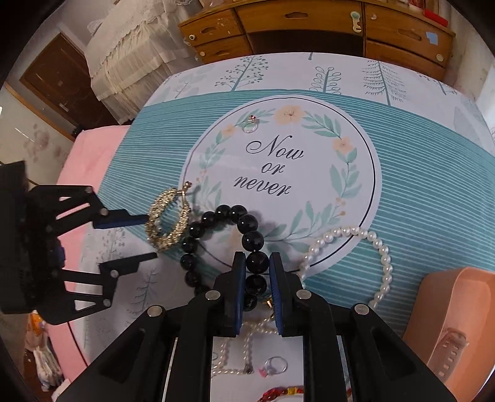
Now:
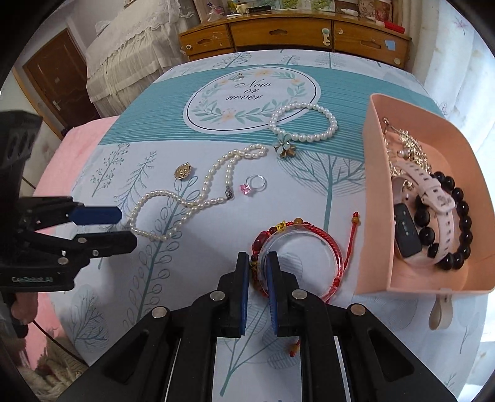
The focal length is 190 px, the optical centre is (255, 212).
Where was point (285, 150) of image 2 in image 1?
hidden
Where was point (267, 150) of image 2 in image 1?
hidden
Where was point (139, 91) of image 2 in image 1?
[146, 88]
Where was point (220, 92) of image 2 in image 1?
[225, 160]
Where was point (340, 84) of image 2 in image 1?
[407, 154]
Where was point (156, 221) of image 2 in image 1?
hidden
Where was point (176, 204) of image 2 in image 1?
hidden
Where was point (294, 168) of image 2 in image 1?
hidden
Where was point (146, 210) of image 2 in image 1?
hidden
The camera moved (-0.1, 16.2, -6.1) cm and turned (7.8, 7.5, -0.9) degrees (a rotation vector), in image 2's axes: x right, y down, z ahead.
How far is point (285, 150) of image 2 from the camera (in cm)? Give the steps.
Match in image 1: hidden, so can't triangulate
Depth ≈ 16.9 cm
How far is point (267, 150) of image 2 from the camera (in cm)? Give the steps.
Match in image 1: hidden, so can't triangulate
Depth ≈ 17.6 cm
